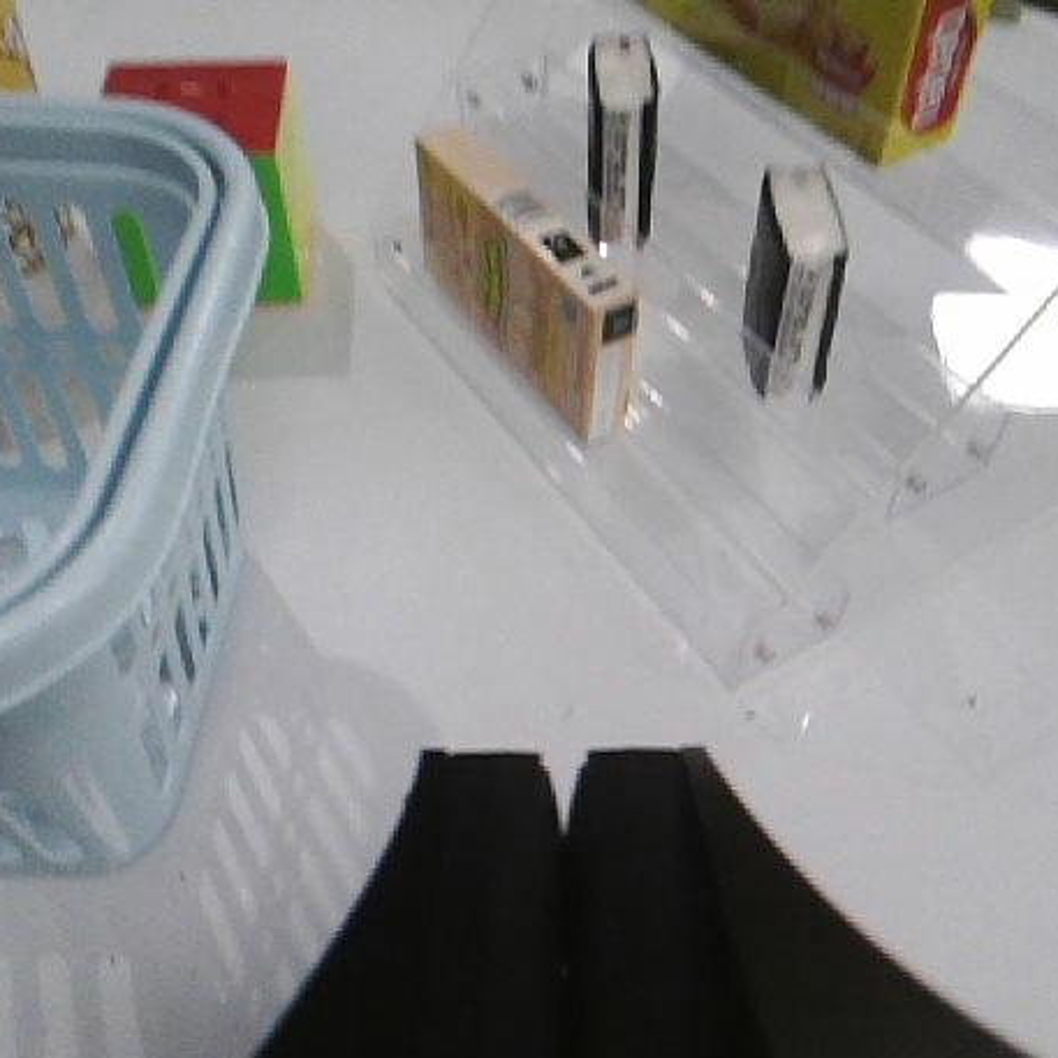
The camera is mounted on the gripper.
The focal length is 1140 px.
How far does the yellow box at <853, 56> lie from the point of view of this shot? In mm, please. ~418 millimeters
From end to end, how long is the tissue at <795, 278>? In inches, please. ~3.3 inches
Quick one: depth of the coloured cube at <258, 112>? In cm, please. ~54.3 centimeters
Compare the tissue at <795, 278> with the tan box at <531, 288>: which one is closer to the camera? the tissue
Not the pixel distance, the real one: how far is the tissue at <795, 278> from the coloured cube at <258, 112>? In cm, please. ~28.7 centimeters
